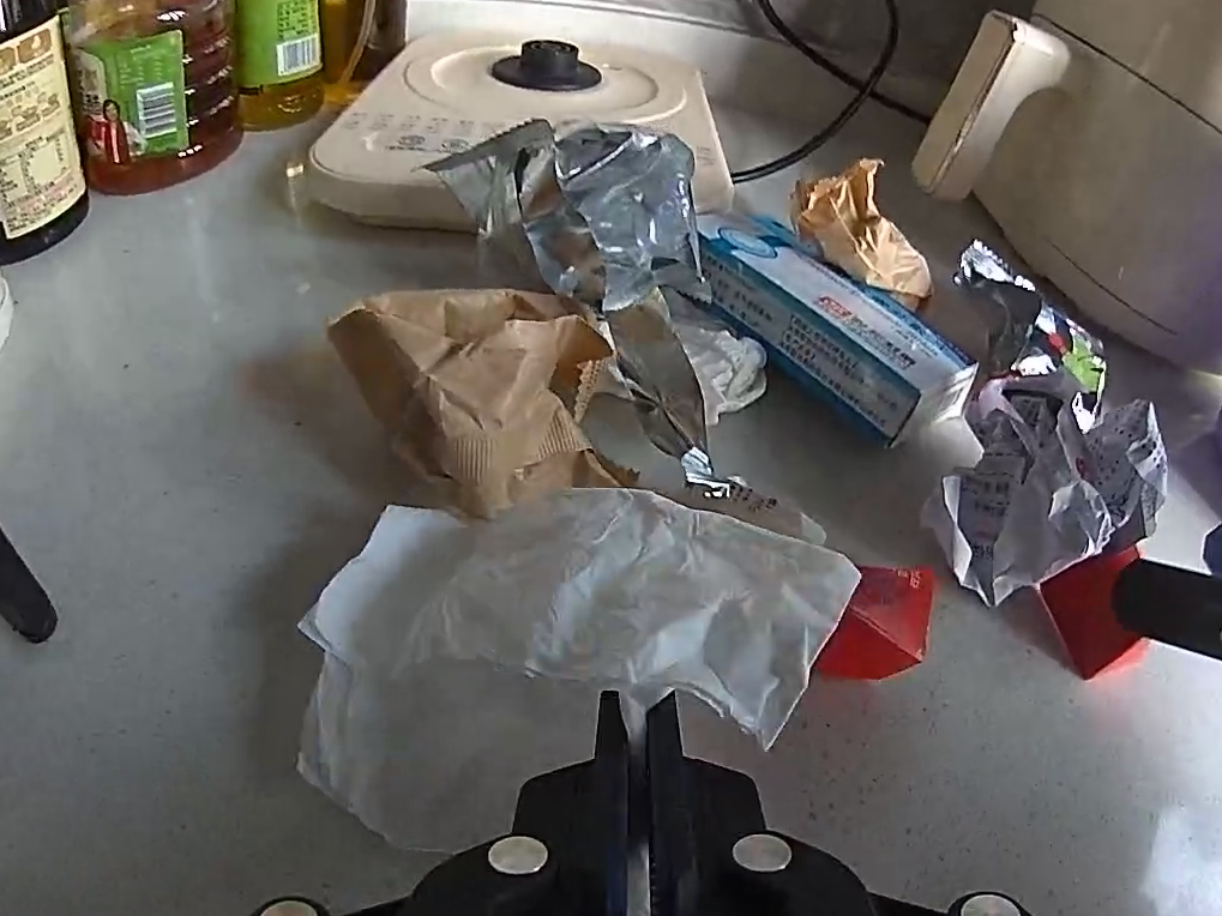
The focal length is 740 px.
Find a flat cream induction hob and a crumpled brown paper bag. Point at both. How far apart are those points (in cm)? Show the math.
Flat cream induction hob: pixel (463, 107), depth ≈ 28.8 cm
Crumpled brown paper bag: pixel (463, 395), depth ≈ 16.4 cm
Offset across the image ≈ 16.3 cm
Depth offset = 28.8 - 16.4 = 12.4 cm
Distance = sqrt(offset across the image^2 + depth offset^2) = sqrt(16.3^2 + 12.4^2) = 20.5 cm
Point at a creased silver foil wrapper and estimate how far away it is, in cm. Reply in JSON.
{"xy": [607, 227], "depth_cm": 20.0}
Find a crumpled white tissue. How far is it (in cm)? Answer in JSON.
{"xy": [583, 598], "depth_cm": 12.3}
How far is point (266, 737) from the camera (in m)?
0.141
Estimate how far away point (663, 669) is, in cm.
11.7
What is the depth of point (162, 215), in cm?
25.3
